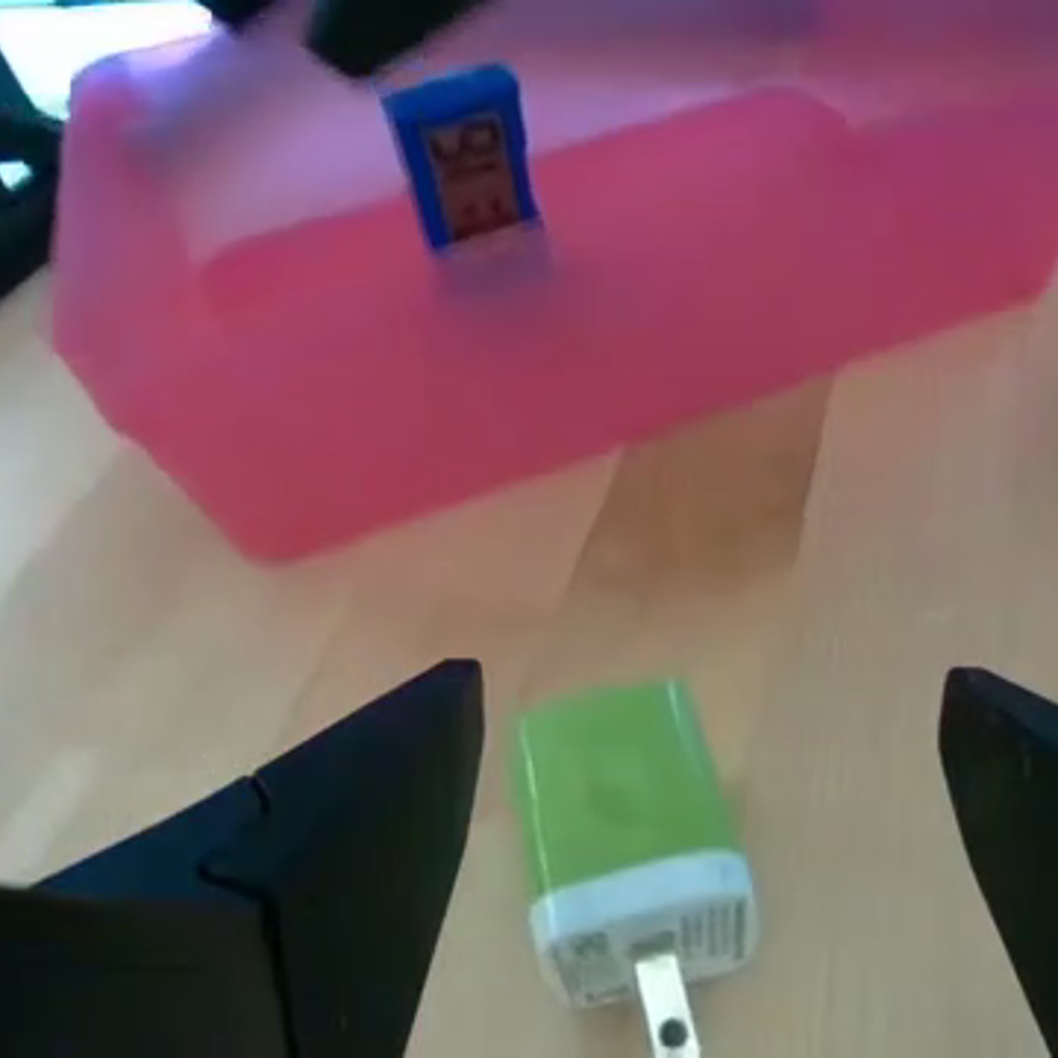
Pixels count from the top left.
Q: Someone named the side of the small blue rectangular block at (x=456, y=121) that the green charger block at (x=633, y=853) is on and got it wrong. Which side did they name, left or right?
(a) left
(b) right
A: (a)
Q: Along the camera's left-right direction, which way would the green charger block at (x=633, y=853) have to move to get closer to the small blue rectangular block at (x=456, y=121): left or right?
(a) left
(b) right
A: (a)
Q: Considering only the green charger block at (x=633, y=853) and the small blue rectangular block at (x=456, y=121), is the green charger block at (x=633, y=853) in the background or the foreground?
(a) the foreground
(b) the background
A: (a)
